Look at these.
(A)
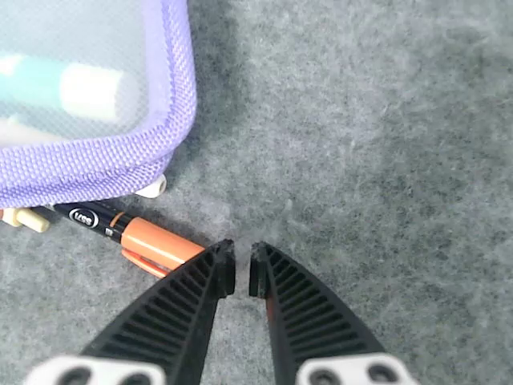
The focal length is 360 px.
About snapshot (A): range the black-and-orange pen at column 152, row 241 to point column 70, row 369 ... 66 millimeters.
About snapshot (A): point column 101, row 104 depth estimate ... 147 millimeters.
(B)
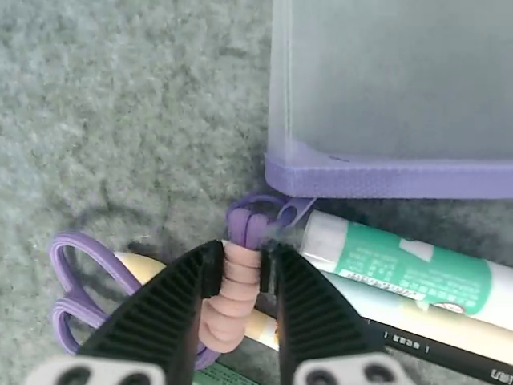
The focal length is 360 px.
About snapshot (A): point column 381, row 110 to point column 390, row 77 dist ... 14 millimeters.
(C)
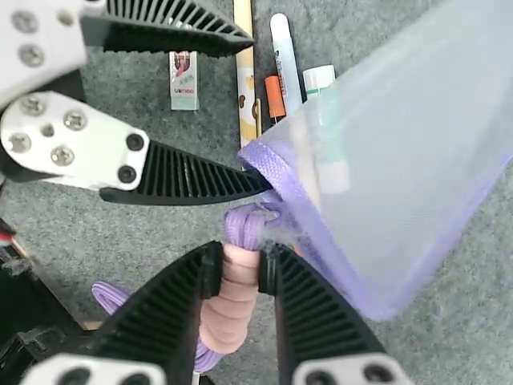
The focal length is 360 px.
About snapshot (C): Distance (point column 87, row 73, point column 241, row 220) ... 174 millimeters.
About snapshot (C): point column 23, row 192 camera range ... 241 millimeters.
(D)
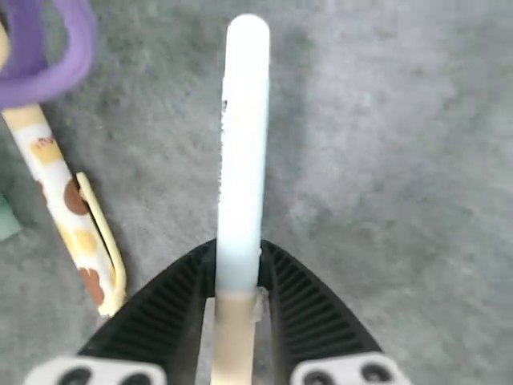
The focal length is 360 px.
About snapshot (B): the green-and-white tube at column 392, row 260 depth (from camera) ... 126 millimeters.
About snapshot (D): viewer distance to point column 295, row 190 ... 133 millimeters.
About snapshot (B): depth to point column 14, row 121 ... 162 millimeters.
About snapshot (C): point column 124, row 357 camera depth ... 78 millimeters.
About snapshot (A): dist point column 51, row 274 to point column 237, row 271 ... 73 millimeters.
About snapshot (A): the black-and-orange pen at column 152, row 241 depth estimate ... 132 millimeters.
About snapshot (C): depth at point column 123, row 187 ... 118 millimeters.
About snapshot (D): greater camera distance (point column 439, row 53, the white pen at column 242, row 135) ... Point column 439, row 53.
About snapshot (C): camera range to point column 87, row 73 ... 232 millimeters.
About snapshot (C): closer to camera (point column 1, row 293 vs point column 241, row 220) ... Point column 241, row 220.
